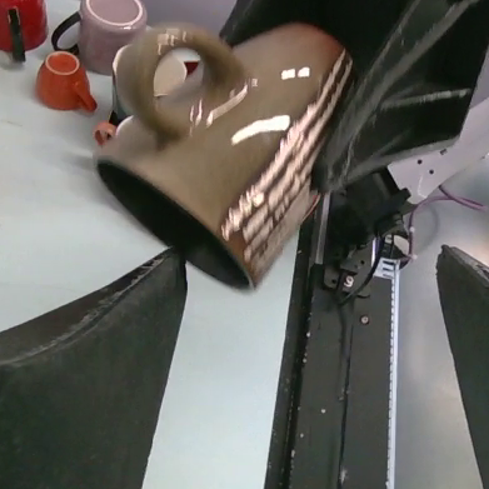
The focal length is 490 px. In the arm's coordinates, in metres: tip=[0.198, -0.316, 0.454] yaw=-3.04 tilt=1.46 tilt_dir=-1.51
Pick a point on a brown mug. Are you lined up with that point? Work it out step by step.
Brown mug: at (210, 160)
Spot straight below the gripper: (158, 427)
Gap right in the image ≈ -0.036 m, ignoring height (the point only appears right of the landing spot because of the viewpoint)
Gap up in the image ≈ 0.016 m
Image right, in the arm's axes = (cos(yaw), sin(yaw)) = (cos(-3.04), sin(-3.04)) = (-0.995, -0.101)
Image up, in the arm's axes = (-sin(yaw), cos(yaw)) = (0.101, -0.995)
Move = gap right * image right + gap up * image up = -0.036 * (-0.995, -0.101) + 0.016 * (0.101, -0.995) = (0.037, -0.012) m
Goal = tip + move = (0.198, -0.316) + (0.037, -0.012) = (0.235, -0.328) m
Distance to move = sqrt(0.037^2 + (-0.012)^2) = 0.039 m
Lined up (within 0.02 m)? 0.039 >= 0.02, so no
